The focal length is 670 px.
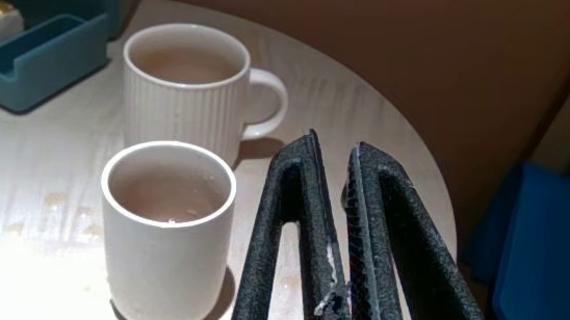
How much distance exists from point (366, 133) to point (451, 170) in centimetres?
39.1

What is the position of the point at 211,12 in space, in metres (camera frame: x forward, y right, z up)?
(0.768, -0.084, 0.168)

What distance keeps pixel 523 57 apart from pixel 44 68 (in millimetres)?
569

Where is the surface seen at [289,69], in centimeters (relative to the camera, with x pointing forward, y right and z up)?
(69.1, 0.4, 9.4)

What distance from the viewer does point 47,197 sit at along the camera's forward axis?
0.497 metres

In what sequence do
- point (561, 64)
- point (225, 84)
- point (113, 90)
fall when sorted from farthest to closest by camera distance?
point (561, 64) → point (113, 90) → point (225, 84)

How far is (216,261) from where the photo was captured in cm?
37.8

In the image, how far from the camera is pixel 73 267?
44.9 cm

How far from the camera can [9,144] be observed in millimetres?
538

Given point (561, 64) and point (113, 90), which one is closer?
point (113, 90)

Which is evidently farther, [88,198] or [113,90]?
[113,90]

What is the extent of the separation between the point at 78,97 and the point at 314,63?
244 mm

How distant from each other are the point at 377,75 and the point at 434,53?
0.076m

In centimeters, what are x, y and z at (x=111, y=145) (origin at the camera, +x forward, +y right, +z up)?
(55.5, -14.4, 1.2)

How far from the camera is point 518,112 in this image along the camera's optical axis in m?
0.890

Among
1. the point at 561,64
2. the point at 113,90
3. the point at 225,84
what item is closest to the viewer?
the point at 225,84

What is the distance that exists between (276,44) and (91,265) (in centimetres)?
35.9

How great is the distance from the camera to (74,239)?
1.538 feet

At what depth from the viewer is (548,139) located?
886 mm

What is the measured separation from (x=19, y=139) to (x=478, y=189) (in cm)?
67.2

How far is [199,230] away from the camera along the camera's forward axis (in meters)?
0.346

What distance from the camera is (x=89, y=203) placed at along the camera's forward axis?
49.8 cm
